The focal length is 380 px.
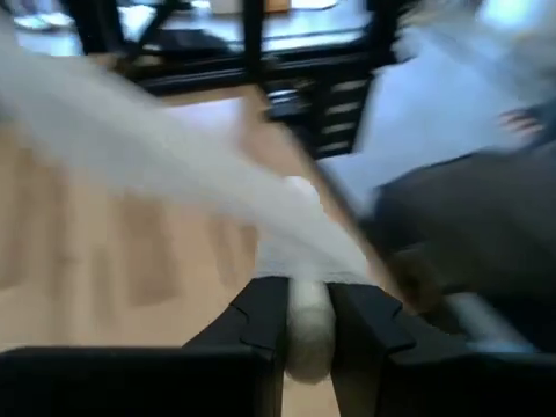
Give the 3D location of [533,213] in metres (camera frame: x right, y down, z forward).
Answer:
(0.335, 0.007, 0.507)

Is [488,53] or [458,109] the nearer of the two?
[458,109]

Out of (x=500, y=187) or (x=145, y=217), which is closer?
(x=145, y=217)

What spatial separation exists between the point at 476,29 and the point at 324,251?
3.355 metres

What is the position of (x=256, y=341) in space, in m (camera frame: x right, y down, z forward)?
(-0.004, 0.022, 0.061)

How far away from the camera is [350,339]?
7.3 centimetres

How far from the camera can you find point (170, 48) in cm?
62.0

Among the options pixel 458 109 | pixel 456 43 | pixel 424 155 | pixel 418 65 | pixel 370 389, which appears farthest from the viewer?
pixel 456 43

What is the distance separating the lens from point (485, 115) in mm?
1948

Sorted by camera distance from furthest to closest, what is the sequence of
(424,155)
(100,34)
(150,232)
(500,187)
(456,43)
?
(456,43) → (424,155) → (100,34) → (500,187) → (150,232)

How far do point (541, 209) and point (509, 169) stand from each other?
7.3 centimetres

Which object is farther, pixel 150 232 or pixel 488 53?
pixel 488 53

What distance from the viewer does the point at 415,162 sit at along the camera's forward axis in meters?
1.620

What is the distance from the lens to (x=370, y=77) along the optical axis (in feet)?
2.240

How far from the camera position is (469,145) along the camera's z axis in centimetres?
175.1

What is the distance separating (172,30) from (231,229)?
46.4cm

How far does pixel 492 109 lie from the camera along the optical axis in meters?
2.001

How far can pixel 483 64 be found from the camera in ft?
7.884

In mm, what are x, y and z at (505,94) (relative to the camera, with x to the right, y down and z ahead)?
(1253, -630, 2126)

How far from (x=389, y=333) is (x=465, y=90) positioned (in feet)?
7.882

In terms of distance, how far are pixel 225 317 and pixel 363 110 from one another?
71.1cm

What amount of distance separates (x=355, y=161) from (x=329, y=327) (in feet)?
5.136

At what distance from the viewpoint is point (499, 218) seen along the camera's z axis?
0.509m
